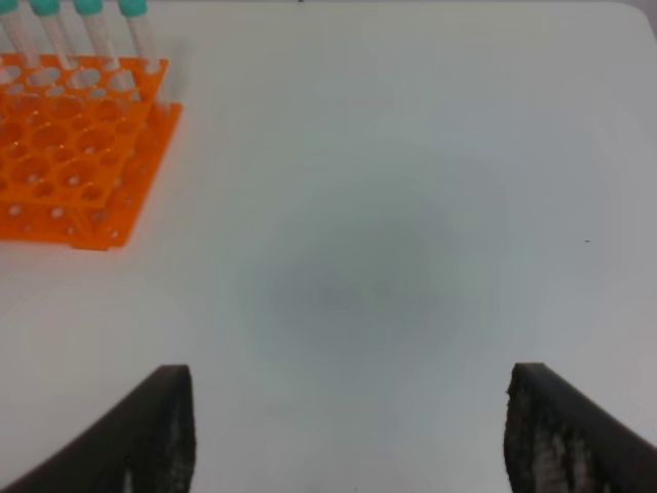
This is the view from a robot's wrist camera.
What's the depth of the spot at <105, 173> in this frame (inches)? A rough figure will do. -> 10
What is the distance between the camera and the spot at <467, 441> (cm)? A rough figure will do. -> 23
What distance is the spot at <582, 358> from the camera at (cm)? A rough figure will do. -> 25
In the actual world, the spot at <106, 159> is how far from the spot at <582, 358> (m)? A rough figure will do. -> 0.21
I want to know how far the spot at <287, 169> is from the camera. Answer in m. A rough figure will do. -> 0.31
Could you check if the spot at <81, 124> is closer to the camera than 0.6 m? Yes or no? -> Yes
